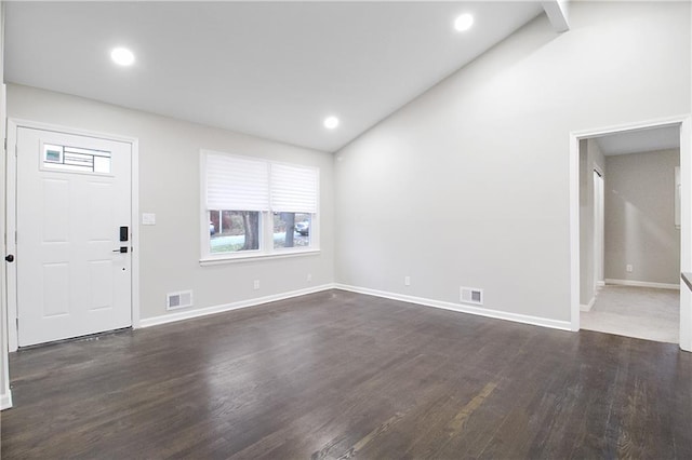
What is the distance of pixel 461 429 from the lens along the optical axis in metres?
1.98

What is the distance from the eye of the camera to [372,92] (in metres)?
4.59

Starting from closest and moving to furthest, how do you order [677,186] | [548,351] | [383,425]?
1. [383,425]
2. [548,351]
3. [677,186]

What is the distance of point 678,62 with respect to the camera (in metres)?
3.15

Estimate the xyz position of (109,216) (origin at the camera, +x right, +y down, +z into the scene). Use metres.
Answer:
(-2.65, -0.15, 3.77)

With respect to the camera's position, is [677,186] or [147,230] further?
[677,186]

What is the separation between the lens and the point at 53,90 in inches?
134

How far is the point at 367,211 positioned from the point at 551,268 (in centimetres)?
285

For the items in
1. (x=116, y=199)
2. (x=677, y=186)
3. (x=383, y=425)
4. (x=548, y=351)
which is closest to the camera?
(x=383, y=425)

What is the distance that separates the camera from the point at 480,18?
3.70 m

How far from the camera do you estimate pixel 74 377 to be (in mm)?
2684

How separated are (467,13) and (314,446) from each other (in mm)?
4153

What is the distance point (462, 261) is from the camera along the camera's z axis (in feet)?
15.0

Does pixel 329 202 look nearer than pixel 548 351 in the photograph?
No

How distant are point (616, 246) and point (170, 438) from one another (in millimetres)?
7968

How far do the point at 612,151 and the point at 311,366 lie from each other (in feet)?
22.8

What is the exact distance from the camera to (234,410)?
2.18 m

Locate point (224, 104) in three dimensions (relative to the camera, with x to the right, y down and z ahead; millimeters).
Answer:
(-1503, -1557, 4156)

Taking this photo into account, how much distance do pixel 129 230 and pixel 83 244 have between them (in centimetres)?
44

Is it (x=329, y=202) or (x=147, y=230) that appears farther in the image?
(x=329, y=202)

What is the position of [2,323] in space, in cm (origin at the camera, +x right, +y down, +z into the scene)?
(-219, 60, 214)

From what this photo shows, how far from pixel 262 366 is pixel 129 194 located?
8.52 ft

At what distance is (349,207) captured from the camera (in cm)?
604
